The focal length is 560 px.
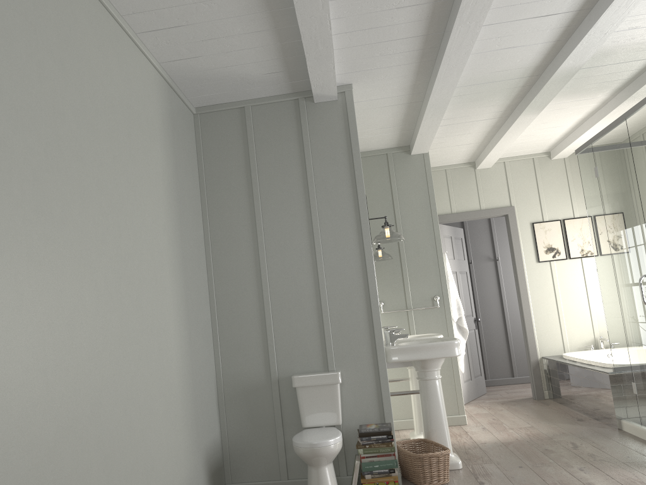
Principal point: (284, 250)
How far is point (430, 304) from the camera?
5484mm

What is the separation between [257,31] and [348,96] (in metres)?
1.05

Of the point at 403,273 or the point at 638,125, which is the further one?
the point at 403,273

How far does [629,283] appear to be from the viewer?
13.7 ft

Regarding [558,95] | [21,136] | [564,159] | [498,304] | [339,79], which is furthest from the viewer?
[498,304]

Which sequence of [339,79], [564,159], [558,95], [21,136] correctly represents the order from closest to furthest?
[21,136]
[339,79]
[558,95]
[564,159]

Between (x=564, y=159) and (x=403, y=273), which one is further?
(x=564, y=159)

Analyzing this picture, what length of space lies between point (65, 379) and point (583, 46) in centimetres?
357

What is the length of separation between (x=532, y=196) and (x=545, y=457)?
11.2 feet

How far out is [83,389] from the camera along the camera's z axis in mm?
2062

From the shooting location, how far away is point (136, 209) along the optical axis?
9.17 ft

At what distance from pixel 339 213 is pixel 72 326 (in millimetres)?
2278

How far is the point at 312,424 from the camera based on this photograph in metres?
3.68

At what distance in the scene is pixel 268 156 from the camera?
404 centimetres

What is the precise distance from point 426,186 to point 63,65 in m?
4.12

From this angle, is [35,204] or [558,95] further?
[558,95]

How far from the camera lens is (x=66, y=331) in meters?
1.99

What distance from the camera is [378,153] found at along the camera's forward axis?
225 inches

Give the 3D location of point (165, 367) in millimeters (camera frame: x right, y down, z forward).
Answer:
(-624, 610, 2937)

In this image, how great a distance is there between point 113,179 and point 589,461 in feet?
11.7

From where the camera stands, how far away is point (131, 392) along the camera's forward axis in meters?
2.48

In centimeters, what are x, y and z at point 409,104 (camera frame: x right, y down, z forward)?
(102, -119, 452)

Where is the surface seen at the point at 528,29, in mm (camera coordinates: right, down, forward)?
(1523, -1372, 3462)
